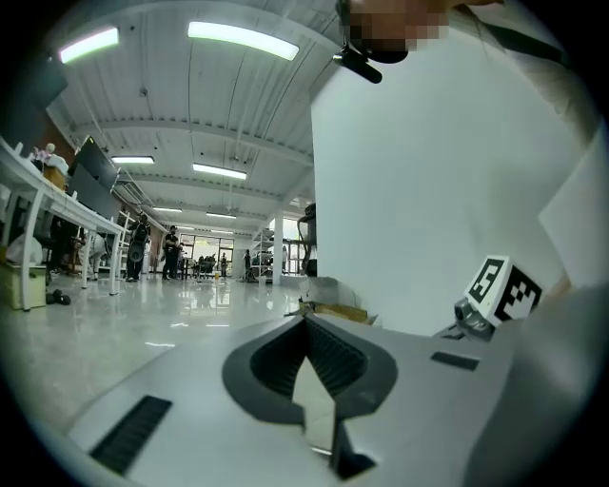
Query: At what distance from the camera does pixel (199, 299) appear?
a: 2.6 metres
b: 1.6 metres
Result: b
Query: At what distance from the camera does pixel (191, 309) appear?
a: 0.1 metres
b: 0.5 metres
c: 0.2 metres
d: 1.1 metres
Result: d
Query: At what distance from the camera does pixel (255, 142) appear?
a: 12.6 metres
b: 7.3 metres
c: 2.4 metres
d: 4.2 metres
Result: c
Query: At what distance from the camera does pixel (346, 112) appear?
a: 0.2 metres
b: 0.4 metres
c: 0.8 metres
d: 0.1 metres
Result: c
